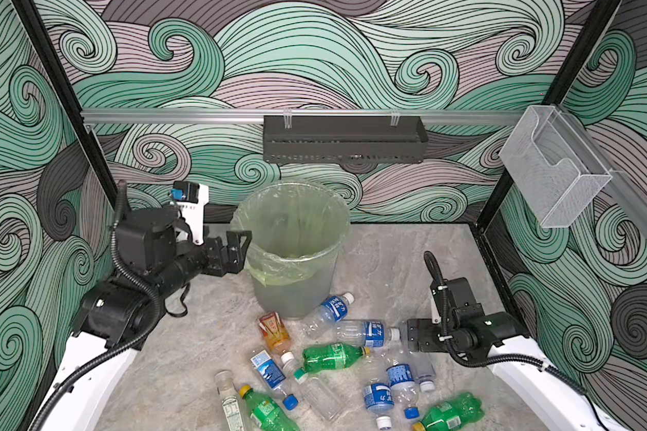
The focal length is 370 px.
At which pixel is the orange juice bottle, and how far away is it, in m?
(270, 324), 0.934 m
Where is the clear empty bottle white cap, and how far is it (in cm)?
(320, 401), 86.5 cm
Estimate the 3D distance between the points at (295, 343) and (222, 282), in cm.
27.6
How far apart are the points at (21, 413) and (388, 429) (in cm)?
78.2
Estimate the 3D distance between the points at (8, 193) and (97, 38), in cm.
39.8
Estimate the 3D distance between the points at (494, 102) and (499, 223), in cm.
39.2
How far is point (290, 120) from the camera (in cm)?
95.2
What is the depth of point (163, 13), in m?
0.81
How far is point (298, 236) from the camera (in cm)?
106.5
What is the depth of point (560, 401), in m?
0.46
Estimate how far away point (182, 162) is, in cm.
110.7
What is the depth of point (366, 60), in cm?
87.6
